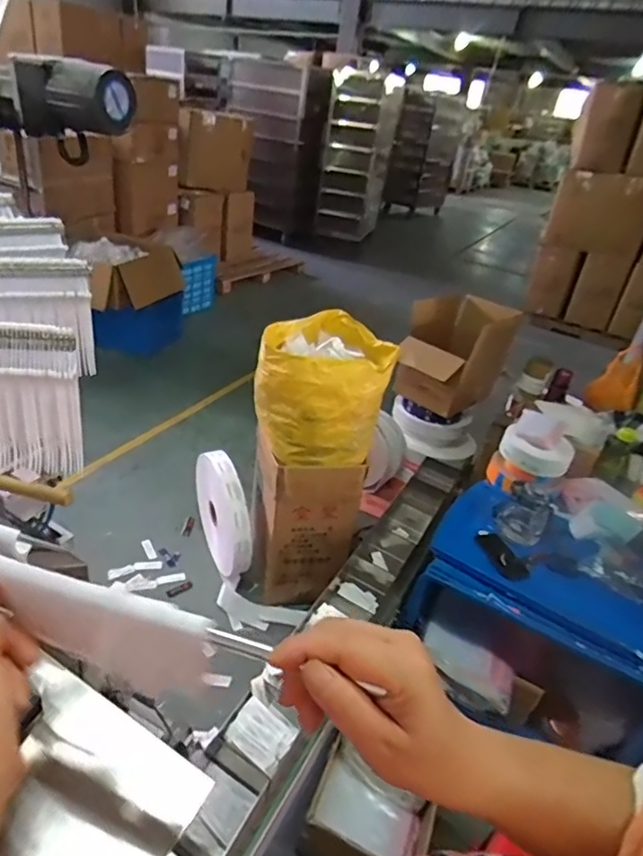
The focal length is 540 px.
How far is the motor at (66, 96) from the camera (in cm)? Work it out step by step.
Edges: (16, 96), (136, 94)
Physical span ≈ 13.9 cm
Span in the image = √((136 - 16)² + (96 - 94)²) = 120 px
Depth = focal length × physical span / span in the image = 540 × 13.9 / 120 = 62.5 cm
